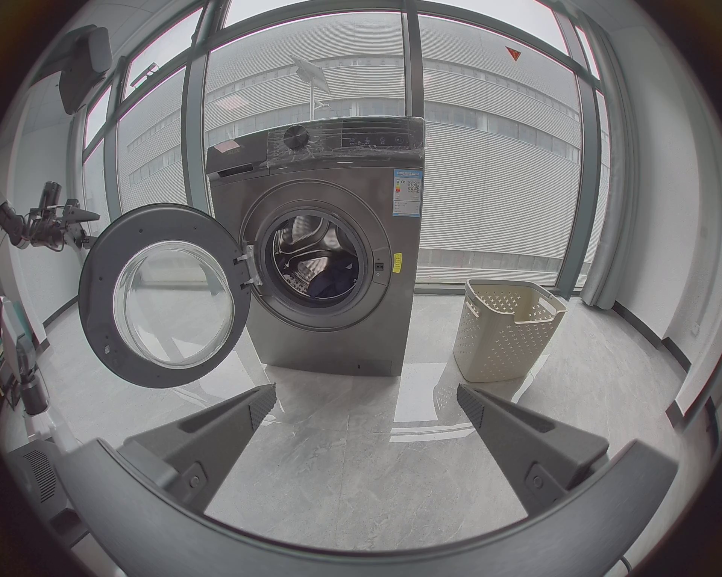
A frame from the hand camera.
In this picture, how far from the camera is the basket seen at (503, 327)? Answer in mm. About 528 millimeters.
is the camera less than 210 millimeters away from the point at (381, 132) no
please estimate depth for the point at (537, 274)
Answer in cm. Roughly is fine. Maybe 127 centimeters.
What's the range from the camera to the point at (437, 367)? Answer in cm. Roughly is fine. Around 76 centimeters.
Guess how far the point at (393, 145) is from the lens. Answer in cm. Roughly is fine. Depth: 37 centimeters.
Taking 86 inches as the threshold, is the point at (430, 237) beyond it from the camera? no
